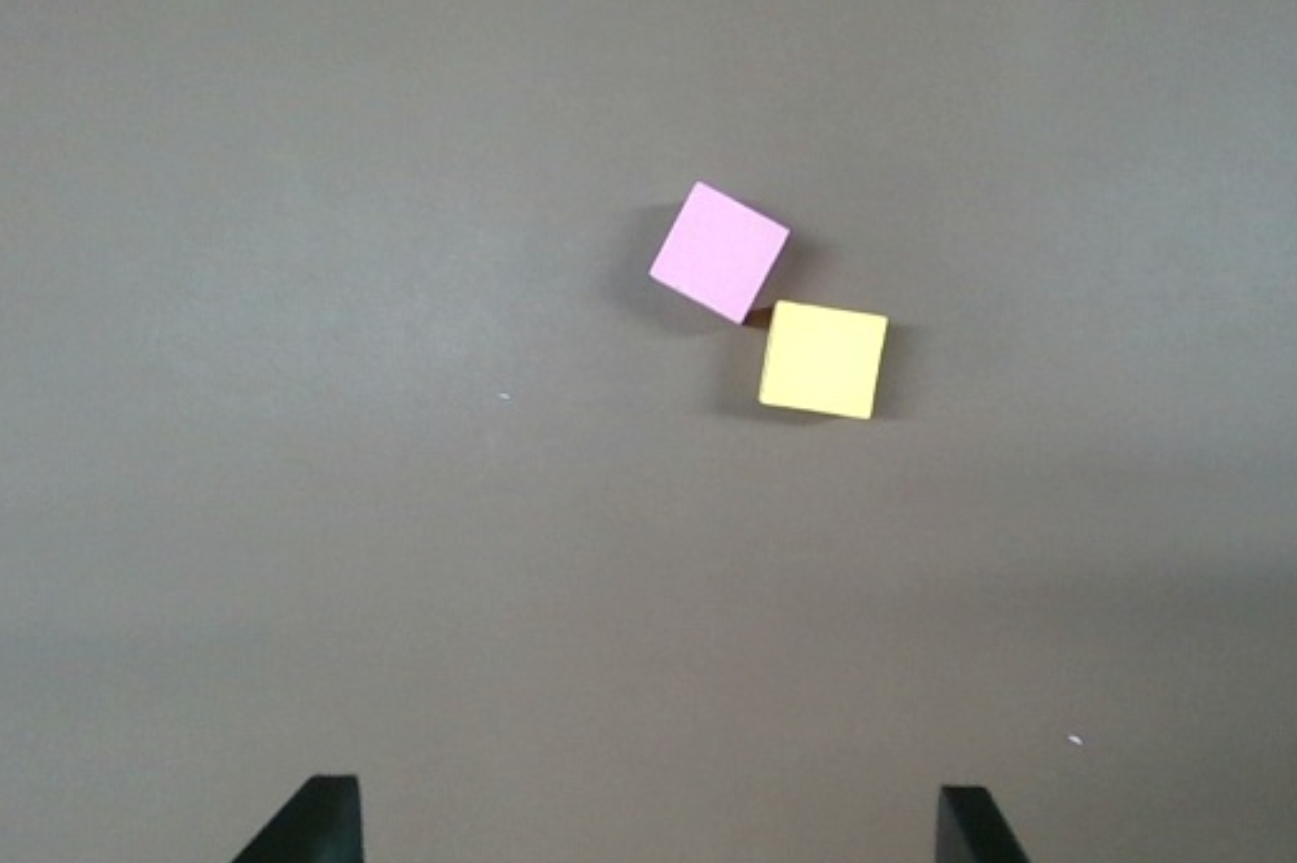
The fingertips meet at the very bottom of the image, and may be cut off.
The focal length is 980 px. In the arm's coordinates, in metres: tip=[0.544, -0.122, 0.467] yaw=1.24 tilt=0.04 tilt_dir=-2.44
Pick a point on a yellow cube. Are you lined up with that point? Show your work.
Yellow cube: pixel (823, 352)
Going straight down, the gripper lands at: (722, 512)
Offset right in the image ≈ 0.061 m
Offset up in the image ≈ 0.098 m
Image right, in the arm's axes = (cos(yaw), sin(yaw)) = (cos(1.24), sin(1.24)) = (0.325, 0.946)
Image up, in the arm's axes = (-sin(yaw), cos(yaw)) = (-0.946, 0.325)
Move = offset right * image right + offset up * image up = 0.061 * (0.325, 0.946) + 0.098 * (-0.946, 0.325) = (-0.073, 0.090) m
New position = tip + move = (0.544, -0.122) + (-0.073, 0.090) = (0.471, -0.032) m
Length of the move = sqrt((-0.073)^2 + 0.090^2) = 0.116 m
Lined up (within 0.02 m)? 0.116 >= 0.02, so no
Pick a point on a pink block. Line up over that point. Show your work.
Pink block: pixel (717, 253)
Going straight down, the gripper lands at: (722, 512)
Offset right in the image ≈ 0.002 m
Offset up in the image ≈ 0.155 m
Image right, in the arm's axes = (cos(yaw), sin(yaw)) = (cos(1.24), sin(1.24)) = (0.325, 0.946)
Image up, in the arm's axes = (-sin(yaw), cos(yaw)) = (-0.946, 0.325)
Move = offset right * image right + offset up * image up = 0.002 * (0.325, 0.946) + 0.155 * (-0.946, 0.325) = (-0.146, 0.052) m
New position = tip + move = (0.544, -0.122) + (-0.146, 0.052) = (0.398, -0.070) m
Length of the move = sqrt((-0.146)^2 + 0.052^2) = 0.155 m
Lined up to begin with (within 0.02 m)? 0.155 >= 0.02, so no
